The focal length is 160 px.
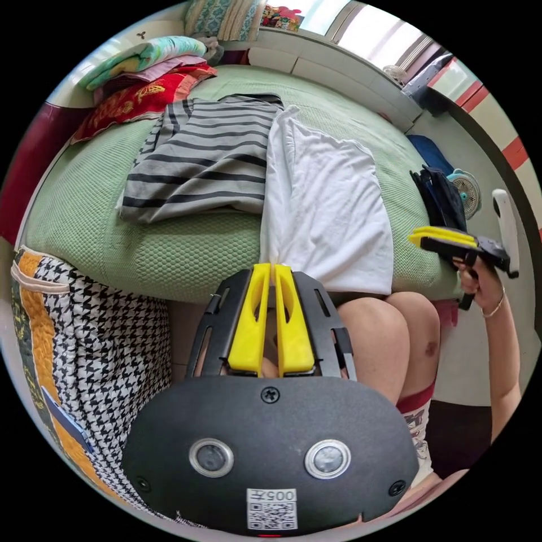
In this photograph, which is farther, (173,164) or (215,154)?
(215,154)

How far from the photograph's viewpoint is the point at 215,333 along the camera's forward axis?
72 millimetres

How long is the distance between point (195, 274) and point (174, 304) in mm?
442

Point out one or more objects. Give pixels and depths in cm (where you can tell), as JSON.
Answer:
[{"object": "green bed cover", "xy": [186, 248], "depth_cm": 19.8}, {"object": "grey striped shirt", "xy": [197, 164], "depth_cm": 18.4}, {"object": "houndstooth cloth", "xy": [107, 362]}]

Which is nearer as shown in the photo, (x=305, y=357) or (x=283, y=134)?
(x=305, y=357)

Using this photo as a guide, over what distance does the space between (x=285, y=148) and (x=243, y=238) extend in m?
0.181

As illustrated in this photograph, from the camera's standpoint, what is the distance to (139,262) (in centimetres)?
17.9

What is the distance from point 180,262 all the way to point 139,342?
317 mm

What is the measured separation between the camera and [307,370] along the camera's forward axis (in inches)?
2.46

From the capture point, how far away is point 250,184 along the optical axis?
211mm

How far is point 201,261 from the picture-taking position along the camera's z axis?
20.5 cm

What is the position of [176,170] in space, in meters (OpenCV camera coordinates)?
(-0.135, -0.145, 0.168)

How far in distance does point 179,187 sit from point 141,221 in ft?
0.225

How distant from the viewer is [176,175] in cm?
17.1

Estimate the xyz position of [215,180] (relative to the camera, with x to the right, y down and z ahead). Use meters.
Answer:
(-0.082, -0.134, 0.195)

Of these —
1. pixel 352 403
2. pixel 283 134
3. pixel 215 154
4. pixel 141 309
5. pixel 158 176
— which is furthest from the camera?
pixel 141 309

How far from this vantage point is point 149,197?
0.510 feet

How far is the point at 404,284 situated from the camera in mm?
298
